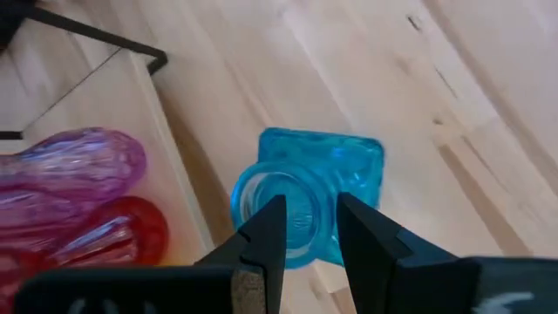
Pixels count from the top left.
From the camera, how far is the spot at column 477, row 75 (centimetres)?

Approximately 19.2 centimetres.

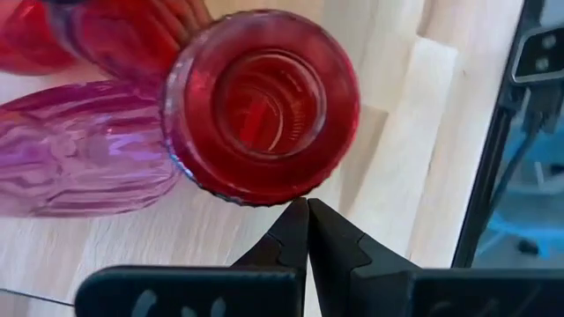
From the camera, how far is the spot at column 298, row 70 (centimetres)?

Approximately 9.6 centimetres.

